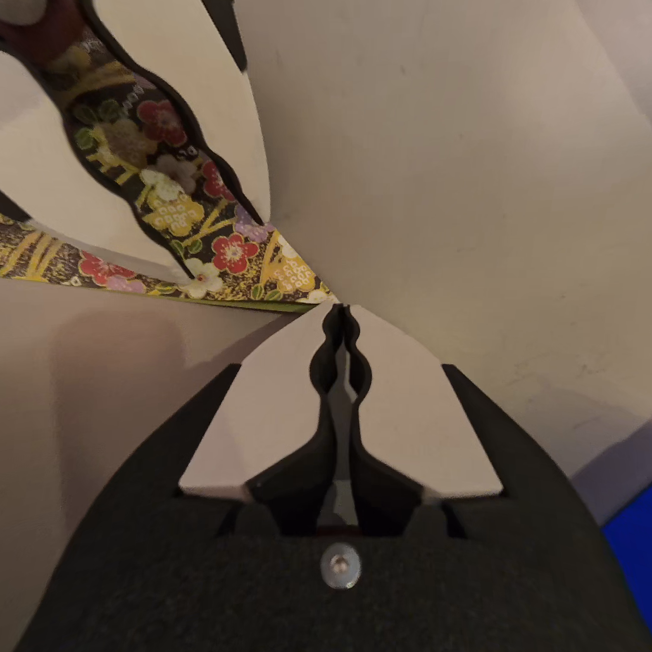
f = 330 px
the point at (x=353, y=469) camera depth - 7.5 centimeters.
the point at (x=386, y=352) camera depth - 9.7 centimeters.
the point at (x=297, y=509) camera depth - 14.7 centimeters.
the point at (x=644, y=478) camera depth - 16.6 centimeters.
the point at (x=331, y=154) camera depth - 16.8 centimeters.
